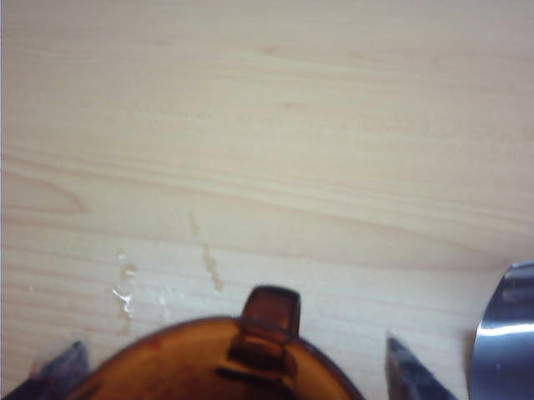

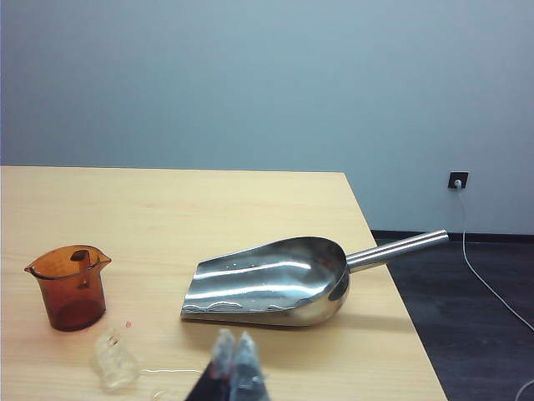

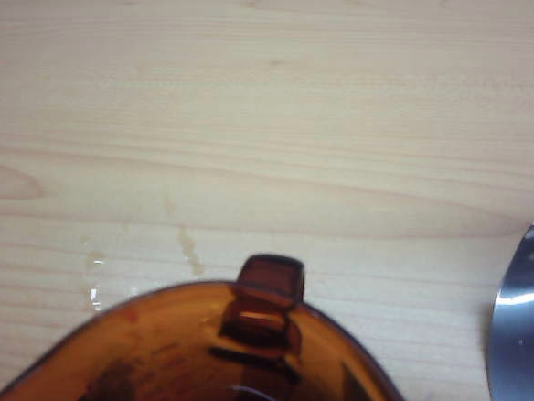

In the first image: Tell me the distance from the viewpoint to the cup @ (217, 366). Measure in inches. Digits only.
3.2
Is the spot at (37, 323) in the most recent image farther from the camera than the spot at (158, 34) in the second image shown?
No
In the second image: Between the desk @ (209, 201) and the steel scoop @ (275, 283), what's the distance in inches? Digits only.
11.1
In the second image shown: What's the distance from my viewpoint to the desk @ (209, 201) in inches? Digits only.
25.2
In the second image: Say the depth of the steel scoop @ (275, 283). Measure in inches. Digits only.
15.5
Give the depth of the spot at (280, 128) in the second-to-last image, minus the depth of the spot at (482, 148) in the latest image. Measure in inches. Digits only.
66.0
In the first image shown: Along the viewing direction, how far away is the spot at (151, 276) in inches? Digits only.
6.2
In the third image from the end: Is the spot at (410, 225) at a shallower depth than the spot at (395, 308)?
No
